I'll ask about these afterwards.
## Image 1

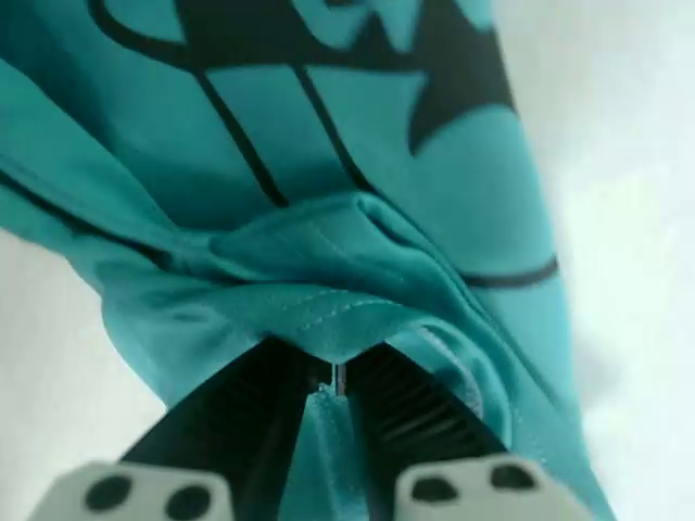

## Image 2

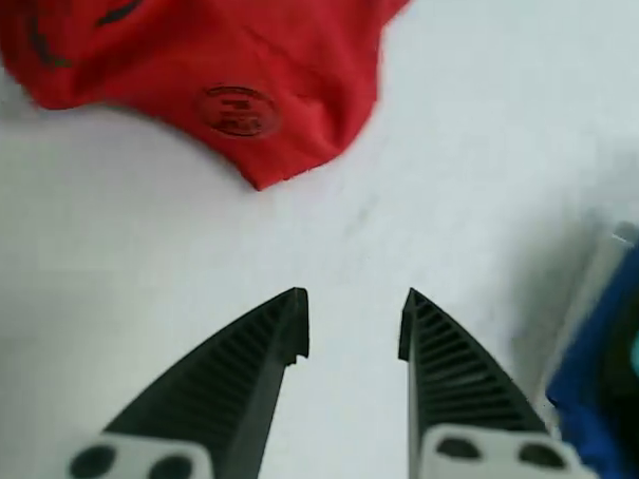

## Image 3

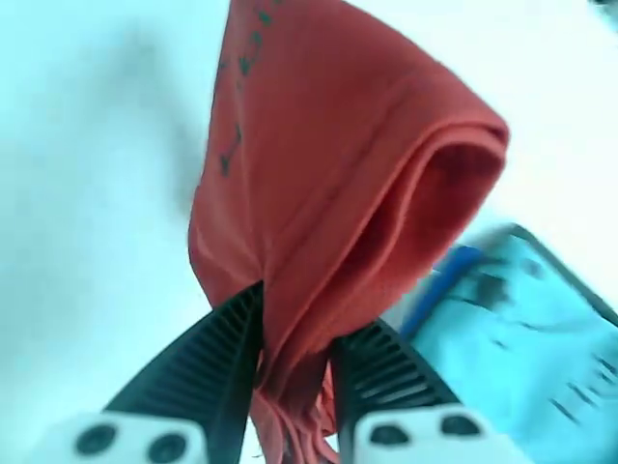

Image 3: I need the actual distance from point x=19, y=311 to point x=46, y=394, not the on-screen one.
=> 5.1 centimeters
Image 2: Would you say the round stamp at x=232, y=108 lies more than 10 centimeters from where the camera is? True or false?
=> true
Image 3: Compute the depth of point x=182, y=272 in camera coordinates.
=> 26.6 centimeters
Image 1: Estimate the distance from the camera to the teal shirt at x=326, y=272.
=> 12.3 centimeters
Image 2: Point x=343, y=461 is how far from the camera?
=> 21.3 centimeters
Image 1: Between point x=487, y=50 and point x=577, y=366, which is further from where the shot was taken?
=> point x=577, y=366
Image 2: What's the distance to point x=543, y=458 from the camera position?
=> 7.4 centimeters
